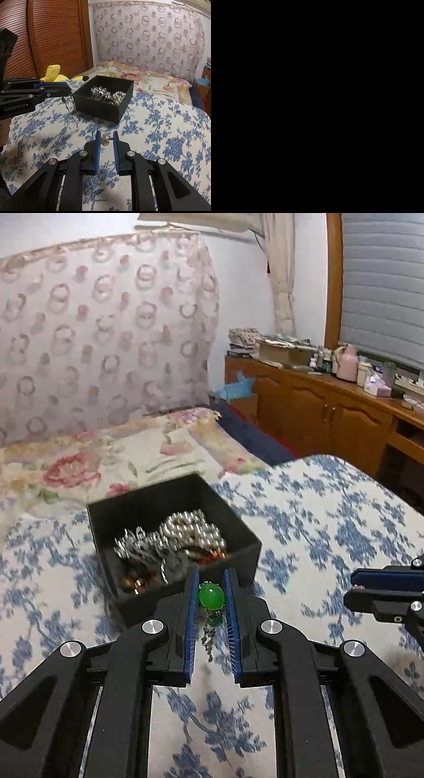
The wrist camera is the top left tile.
**Tell me the depth offset from the spot at column 49, row 142 to the spot at column 161, row 33.
Options: 150.3 inches | 42.4 inches | 64.6 inches | 98.5 inches**
42.4 inches

**Could you tell me how far apart the box at column 100, row 108 and the spot at column 132, row 45 really are?
Options: 78.2 inches | 35.7 inches**
78.2 inches

**How far does the spot at column 161, row 74 lie from the point of view of this shot?
Options: 44.7 inches | 84.1 inches**
44.7 inches

